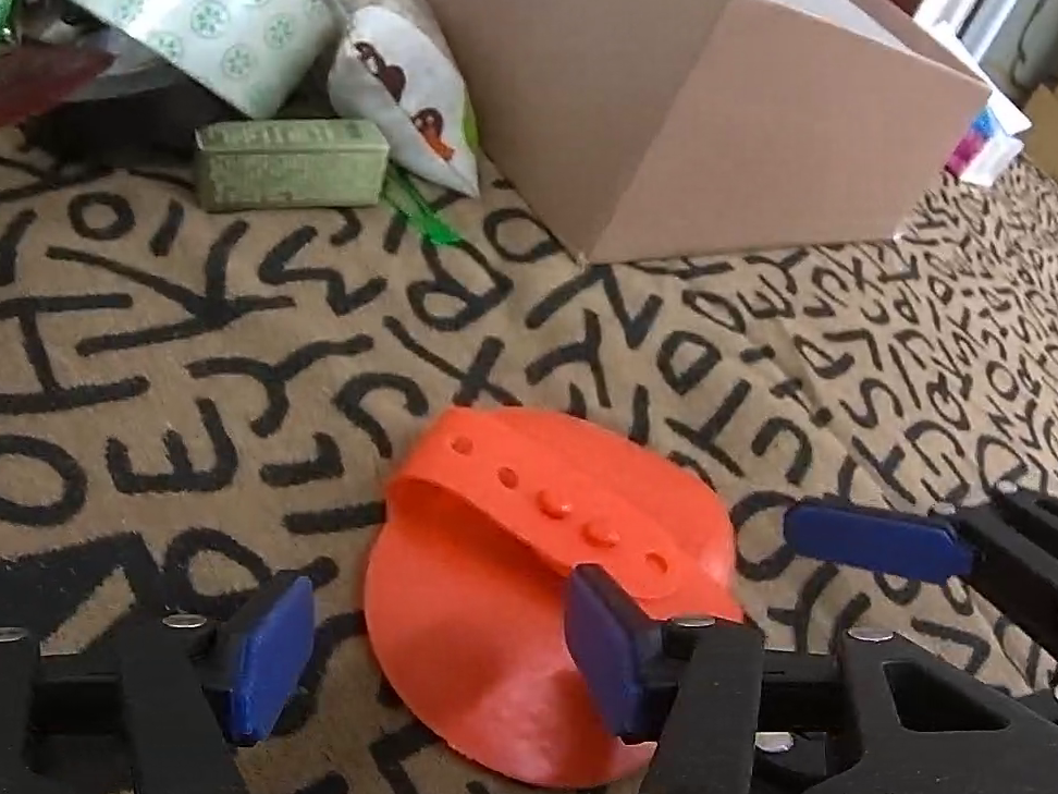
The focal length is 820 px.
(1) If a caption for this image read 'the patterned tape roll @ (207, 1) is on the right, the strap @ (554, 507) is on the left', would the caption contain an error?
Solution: Yes.
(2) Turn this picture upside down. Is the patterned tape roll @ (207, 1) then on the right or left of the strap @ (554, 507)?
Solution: Right.
